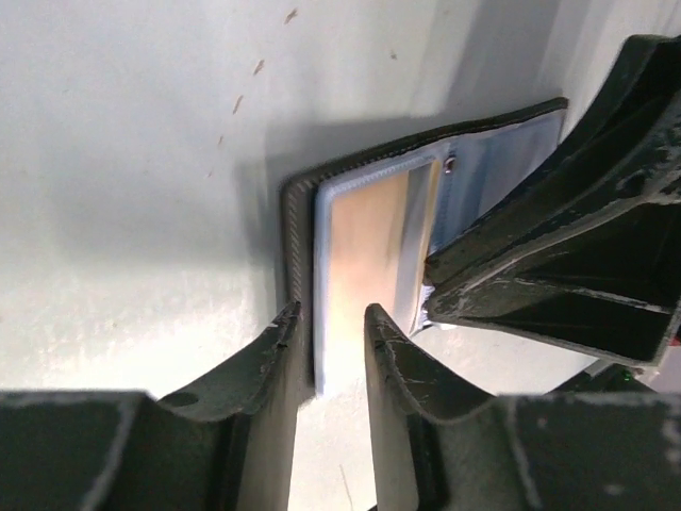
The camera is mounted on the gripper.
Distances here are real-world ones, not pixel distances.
The direct distance between the spot at 76,70 and the spot at 281,40 works out to 5.0cm.
Between the spot at 216,478 and the spot at 266,301, the distance is 10.7cm.
Along the camera's viewing axis, the spot at 216,478 is 5.5cm out.
